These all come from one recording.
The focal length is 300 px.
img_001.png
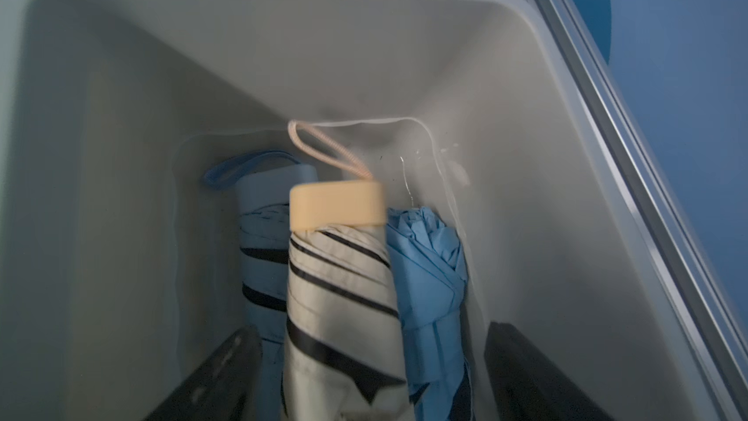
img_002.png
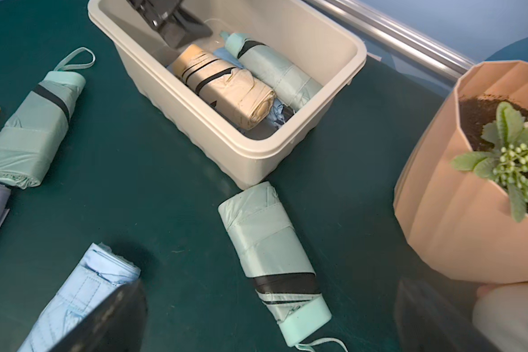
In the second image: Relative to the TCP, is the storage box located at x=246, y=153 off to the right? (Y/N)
N
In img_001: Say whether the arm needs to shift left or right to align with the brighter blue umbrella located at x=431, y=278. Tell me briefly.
Right, judging by the image.
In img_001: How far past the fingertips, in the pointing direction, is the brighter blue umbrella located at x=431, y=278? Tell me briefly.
Close to 7.0 cm.
